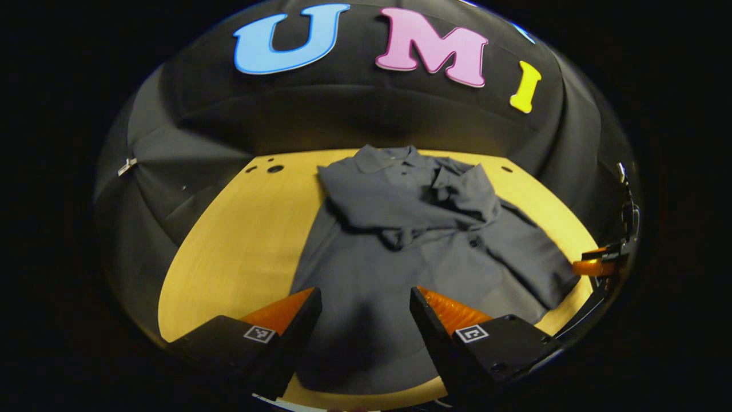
Compute the depth of the collar at pixel (370,160) in camera coordinates. Report lengths in mm. Answer in JSON.
=> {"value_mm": 511}
distance camera the pale yellow wooden table at pixel (246,241)
Report lengths in mm. Answer in JSON.
=> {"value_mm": 265}
ok so the surface at (290,103) and the surface at (412,227), which one is further away from the camera in this shot
Answer in JSON.
=> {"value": "surface at (290,103)"}
